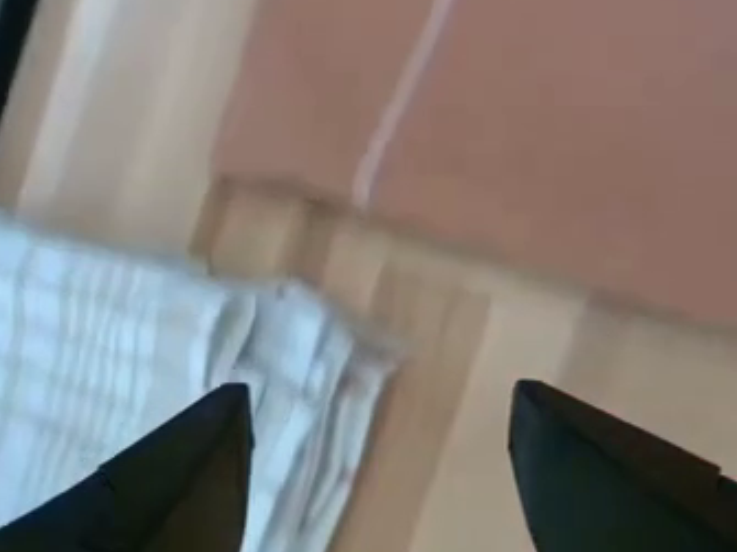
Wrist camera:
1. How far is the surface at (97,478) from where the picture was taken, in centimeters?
7.0 cm
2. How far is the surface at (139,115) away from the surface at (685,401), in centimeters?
26.0 cm
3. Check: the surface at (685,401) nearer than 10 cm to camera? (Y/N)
N
